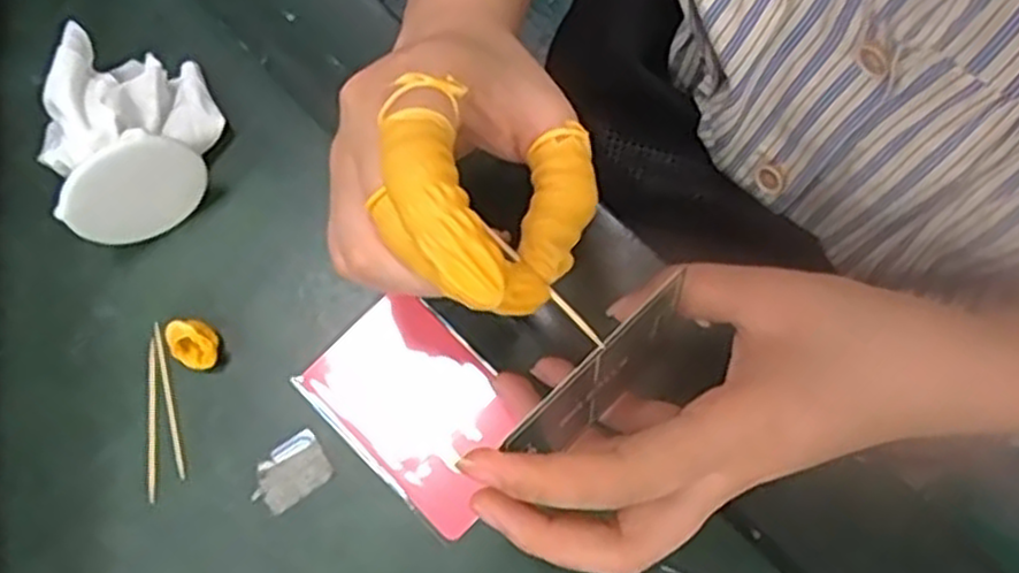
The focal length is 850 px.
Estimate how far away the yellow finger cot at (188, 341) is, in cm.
32.4
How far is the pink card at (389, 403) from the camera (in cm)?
32.1
